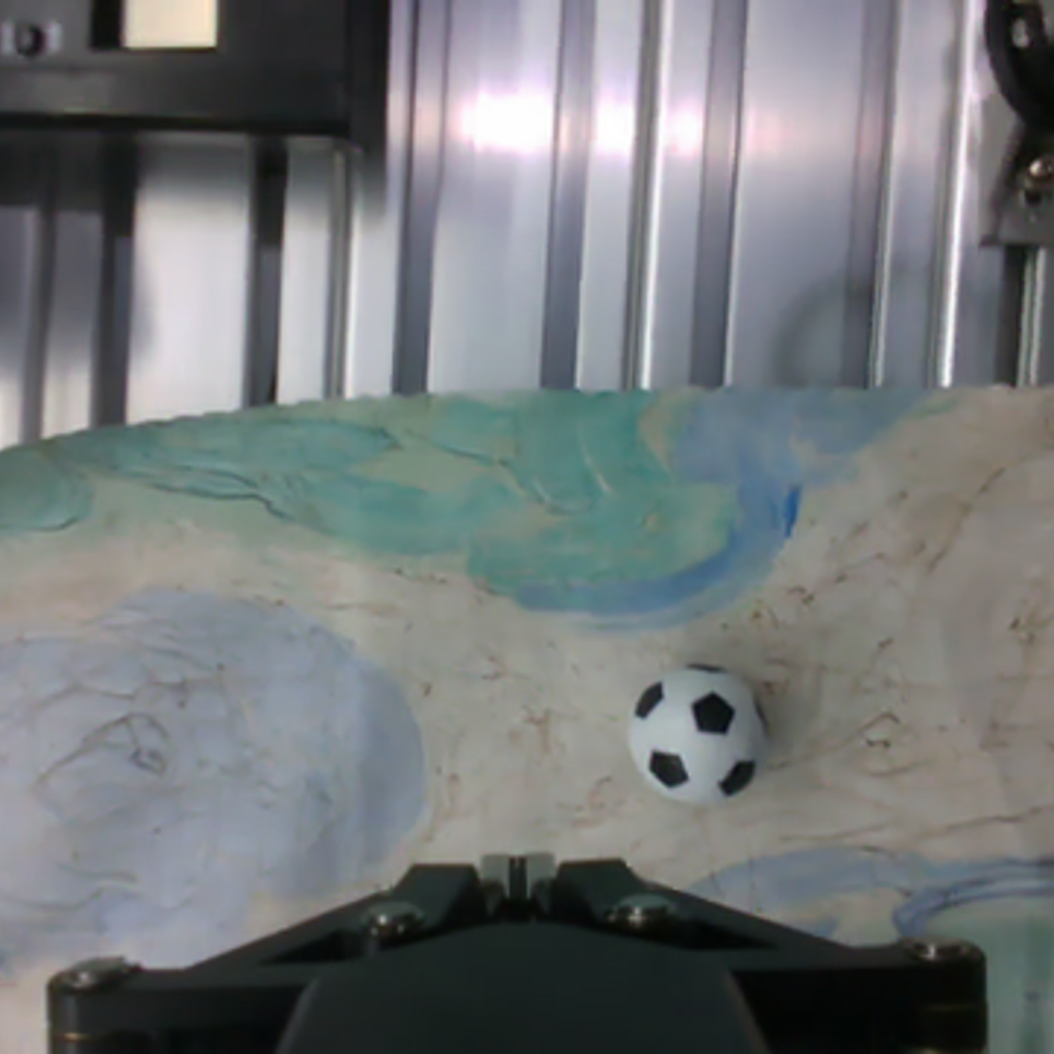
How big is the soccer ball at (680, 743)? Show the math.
True size ~ 3.3 cm
Endpoints: (635, 764), (758, 709)
Apparent size = sqrt((758 - 635)**2 + (764 - 709)**2) = 135 px
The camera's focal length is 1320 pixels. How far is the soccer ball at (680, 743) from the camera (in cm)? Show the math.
Distance = focal length * true size / apparent size = 1320 * 3.3 / 135 = 32.3 cm
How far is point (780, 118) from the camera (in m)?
0.346
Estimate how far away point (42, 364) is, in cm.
34.8
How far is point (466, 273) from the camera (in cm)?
34.7
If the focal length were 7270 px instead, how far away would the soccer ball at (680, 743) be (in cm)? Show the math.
Distance = focal length * true size / apparent size = 7270 * 3.3 / 135 = 177.7 cm
